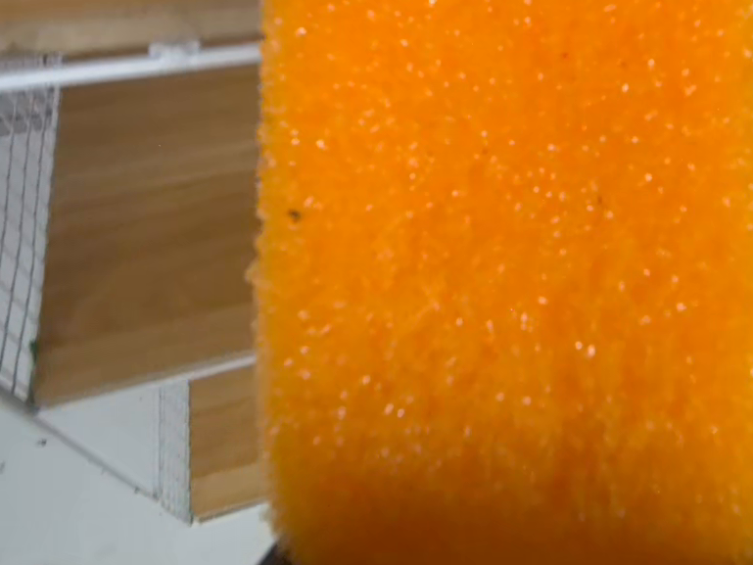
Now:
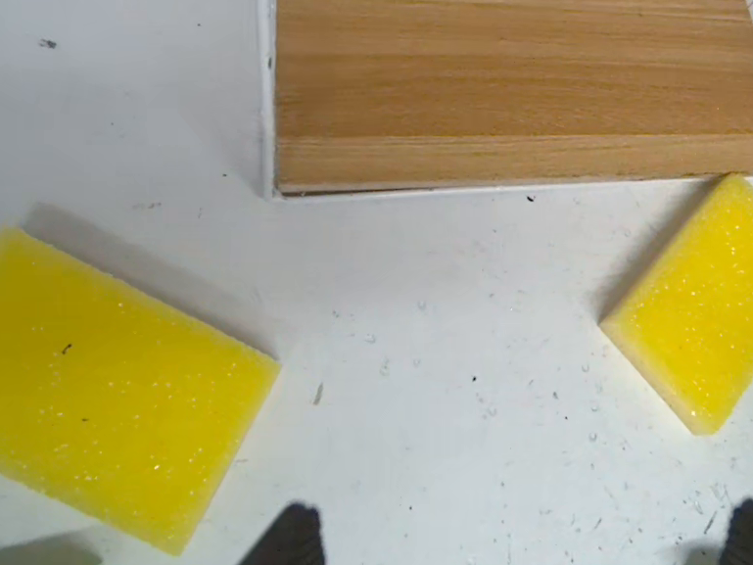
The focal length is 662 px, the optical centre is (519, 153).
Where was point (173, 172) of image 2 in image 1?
[125, 521]
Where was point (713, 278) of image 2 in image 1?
hidden
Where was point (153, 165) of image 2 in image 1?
[111, 519]
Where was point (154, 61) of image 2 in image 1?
[110, 437]
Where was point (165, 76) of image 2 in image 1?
[118, 447]
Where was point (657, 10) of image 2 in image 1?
hidden
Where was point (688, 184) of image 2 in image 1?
hidden
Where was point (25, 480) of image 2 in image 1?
out of view
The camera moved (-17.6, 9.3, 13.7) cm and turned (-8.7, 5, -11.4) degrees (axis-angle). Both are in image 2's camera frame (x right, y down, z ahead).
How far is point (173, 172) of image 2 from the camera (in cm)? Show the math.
In image 1: (125, 521)
Lens distortion: small, but non-square pixels can throw off triangulation
Depth by eye ~ 29.7 cm
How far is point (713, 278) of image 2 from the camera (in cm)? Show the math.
In image 1: hidden, so can't triangulate
Depth by eye ~ 33.8 cm
